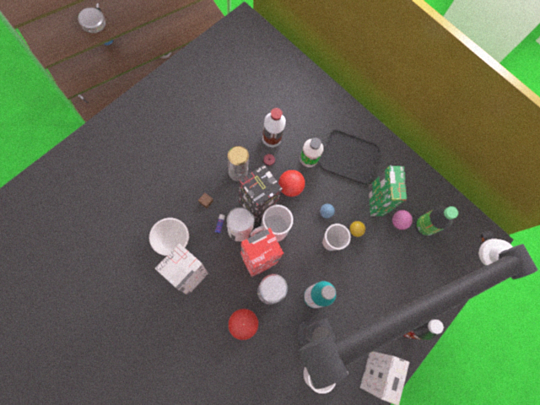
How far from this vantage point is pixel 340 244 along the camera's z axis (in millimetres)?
1126

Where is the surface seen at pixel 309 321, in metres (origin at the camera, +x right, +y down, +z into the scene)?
(0.100, 0.304, 1.053)

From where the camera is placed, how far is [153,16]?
1557mm

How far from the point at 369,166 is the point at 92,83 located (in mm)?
1167

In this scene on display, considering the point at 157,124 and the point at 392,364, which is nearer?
the point at 392,364

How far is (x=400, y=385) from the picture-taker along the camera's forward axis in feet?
2.953

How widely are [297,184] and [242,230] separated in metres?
0.212

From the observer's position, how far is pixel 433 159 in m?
1.296

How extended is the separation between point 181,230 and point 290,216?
0.295m

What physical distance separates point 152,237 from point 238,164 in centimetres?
29.4

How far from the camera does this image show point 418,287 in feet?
3.717

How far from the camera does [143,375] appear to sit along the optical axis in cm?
102.5

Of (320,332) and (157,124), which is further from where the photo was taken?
(157,124)

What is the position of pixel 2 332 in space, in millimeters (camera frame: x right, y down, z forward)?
(-642, 312, 1030)

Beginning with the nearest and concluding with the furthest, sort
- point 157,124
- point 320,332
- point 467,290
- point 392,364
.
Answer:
point 467,290, point 320,332, point 392,364, point 157,124

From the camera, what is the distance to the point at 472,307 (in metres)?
1.777

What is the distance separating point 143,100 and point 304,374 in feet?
2.881

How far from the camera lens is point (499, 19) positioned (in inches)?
73.16

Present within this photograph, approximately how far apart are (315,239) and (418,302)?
48.8cm

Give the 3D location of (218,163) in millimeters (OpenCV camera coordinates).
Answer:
(-145, -112, 1189)

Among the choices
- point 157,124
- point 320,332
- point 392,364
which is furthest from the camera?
point 157,124

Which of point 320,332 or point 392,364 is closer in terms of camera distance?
point 320,332

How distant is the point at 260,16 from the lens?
1336 millimetres
